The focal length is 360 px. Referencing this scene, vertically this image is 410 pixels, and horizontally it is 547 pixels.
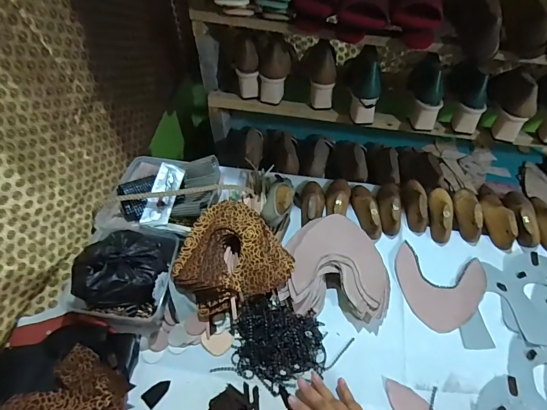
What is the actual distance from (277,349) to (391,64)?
0.88 meters

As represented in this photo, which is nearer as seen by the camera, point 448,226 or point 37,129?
point 37,129

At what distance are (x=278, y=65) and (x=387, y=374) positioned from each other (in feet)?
2.09

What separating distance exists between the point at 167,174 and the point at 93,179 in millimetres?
147

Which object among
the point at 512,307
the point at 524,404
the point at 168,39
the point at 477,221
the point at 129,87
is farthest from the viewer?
the point at 168,39

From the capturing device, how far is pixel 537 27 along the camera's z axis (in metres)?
0.61

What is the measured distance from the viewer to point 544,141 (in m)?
0.77

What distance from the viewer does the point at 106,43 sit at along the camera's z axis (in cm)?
74.2

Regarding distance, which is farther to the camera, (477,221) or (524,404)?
(477,221)

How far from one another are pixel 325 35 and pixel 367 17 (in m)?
0.08

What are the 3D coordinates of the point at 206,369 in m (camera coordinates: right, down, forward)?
(-0.108, 0.267, 0.589)

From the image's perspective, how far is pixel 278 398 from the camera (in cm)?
56.0

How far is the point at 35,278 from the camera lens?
25.64 inches

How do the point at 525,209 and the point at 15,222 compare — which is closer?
the point at 15,222

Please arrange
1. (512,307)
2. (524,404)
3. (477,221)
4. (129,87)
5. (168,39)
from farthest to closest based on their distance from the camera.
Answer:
(168,39) → (129,87) → (477,221) → (512,307) → (524,404)

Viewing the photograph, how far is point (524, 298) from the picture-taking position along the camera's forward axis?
2.142 feet

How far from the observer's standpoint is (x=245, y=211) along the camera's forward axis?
68.5 centimetres

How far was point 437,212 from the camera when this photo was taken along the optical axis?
73.6 centimetres

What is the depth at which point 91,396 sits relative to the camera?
536 millimetres

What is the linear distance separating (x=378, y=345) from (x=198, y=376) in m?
0.30

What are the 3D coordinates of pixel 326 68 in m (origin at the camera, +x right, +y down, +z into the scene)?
(0.115, -0.293, 0.773)

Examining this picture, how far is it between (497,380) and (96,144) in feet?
2.79

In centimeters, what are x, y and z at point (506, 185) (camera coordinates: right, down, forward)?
(66.4, -5.4, 100.5)
